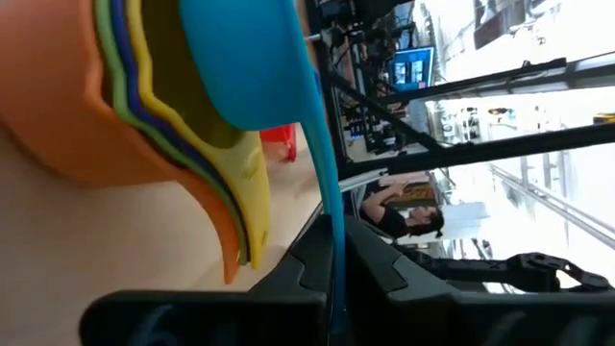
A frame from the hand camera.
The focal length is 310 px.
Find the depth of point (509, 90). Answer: 3.42 m
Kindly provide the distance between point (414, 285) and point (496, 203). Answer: 4.93 m
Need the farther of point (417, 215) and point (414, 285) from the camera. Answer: point (417, 215)
